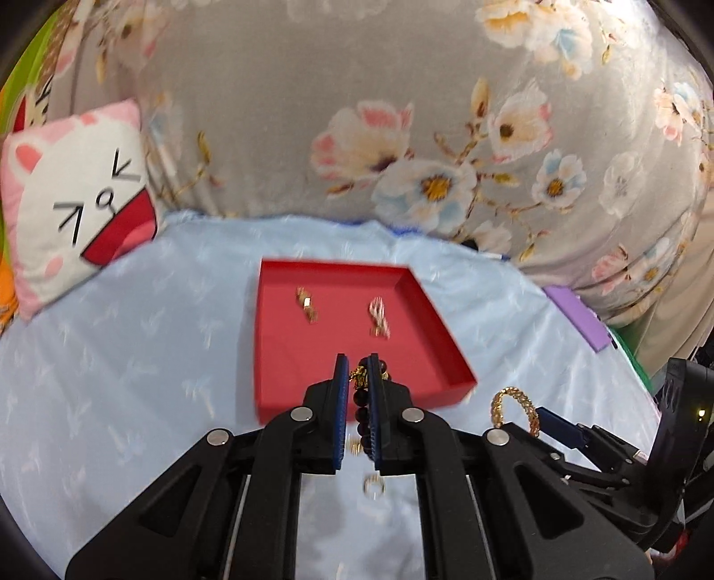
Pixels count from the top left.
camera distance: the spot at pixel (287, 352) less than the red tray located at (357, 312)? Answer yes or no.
Yes

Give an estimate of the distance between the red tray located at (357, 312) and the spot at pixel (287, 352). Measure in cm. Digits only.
13.0

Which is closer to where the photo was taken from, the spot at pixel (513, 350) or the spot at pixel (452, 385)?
spot at pixel (452, 385)

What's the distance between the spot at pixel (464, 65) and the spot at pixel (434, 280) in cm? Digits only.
41.2

